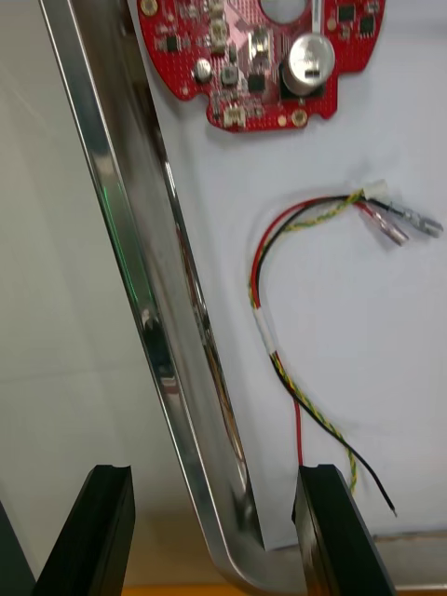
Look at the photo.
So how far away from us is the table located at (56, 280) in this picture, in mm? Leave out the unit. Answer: 187
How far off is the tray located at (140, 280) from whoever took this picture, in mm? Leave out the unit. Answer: 147
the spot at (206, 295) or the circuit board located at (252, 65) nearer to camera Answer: circuit board located at (252, 65)
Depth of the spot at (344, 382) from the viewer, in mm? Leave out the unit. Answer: 178
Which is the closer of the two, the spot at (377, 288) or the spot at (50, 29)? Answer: spot at (50, 29)
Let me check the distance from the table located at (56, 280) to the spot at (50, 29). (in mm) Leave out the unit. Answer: 107
